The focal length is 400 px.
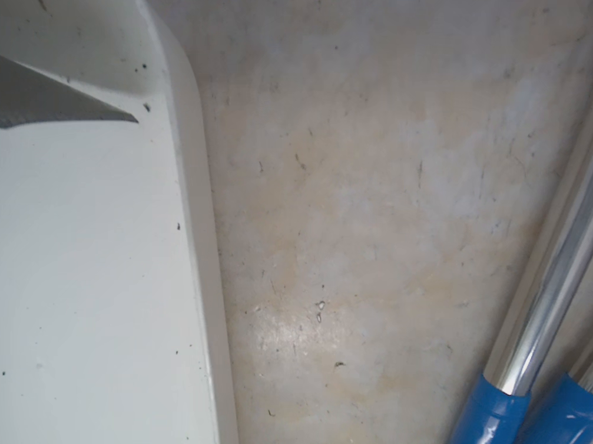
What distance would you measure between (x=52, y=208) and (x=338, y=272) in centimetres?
15.1

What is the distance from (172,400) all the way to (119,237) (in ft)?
0.318

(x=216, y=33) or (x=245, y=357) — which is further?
(x=245, y=357)

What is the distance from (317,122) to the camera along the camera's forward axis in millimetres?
194

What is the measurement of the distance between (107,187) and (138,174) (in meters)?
0.017

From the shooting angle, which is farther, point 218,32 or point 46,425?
point 46,425

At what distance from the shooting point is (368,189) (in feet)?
0.661

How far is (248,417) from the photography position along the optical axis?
0.755 feet

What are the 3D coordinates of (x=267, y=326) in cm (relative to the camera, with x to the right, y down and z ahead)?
(-1.7, 5.5, 21.6)

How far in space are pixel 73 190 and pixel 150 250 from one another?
46 millimetres

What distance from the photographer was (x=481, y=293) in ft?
0.708

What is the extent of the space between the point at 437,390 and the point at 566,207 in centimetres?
11.1

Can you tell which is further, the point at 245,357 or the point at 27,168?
the point at 245,357

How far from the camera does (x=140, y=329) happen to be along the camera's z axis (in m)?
0.211

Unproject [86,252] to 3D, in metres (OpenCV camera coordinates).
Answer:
(-0.111, 0.015, 0.199)

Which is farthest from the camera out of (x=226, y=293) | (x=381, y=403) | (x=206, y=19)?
(x=381, y=403)

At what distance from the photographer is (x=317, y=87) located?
19.0 centimetres

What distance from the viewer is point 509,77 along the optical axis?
192mm

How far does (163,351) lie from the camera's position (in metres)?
0.215

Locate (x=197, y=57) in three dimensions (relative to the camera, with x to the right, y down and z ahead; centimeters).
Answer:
(-4.6, -6.8, 18.6)

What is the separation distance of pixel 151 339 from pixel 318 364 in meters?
0.096

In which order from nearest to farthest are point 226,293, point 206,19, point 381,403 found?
point 206,19 < point 226,293 < point 381,403

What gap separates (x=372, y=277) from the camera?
0.212 meters
